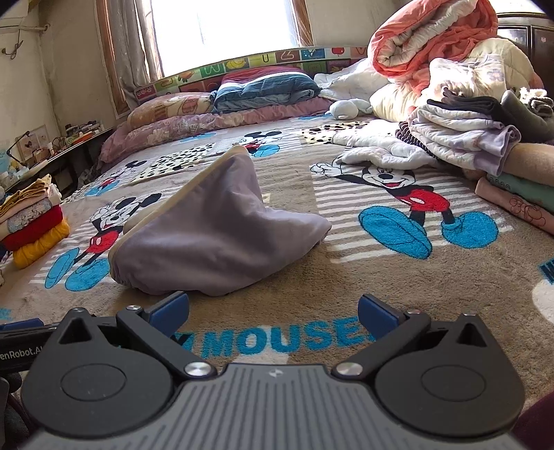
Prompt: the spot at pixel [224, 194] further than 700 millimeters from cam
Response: No

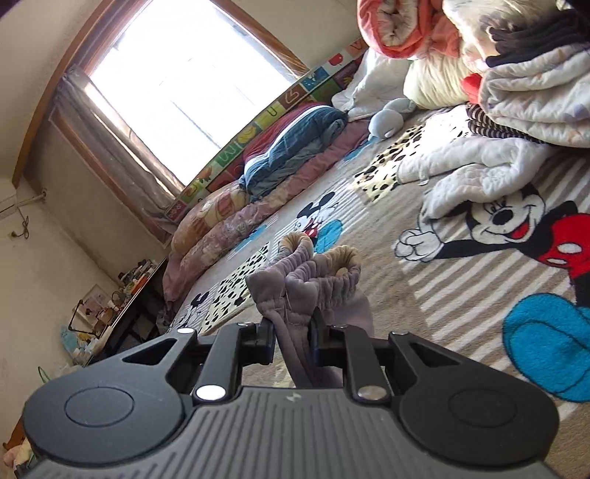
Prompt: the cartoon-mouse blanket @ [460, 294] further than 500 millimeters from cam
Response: No

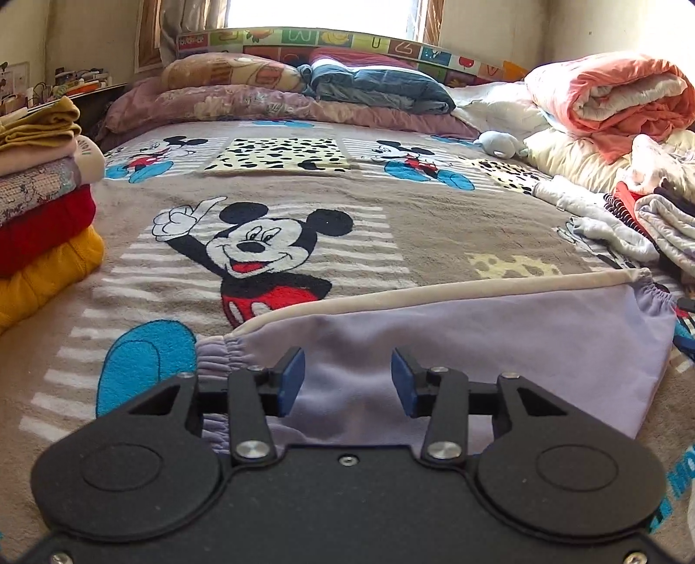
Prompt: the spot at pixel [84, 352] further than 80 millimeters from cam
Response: Yes

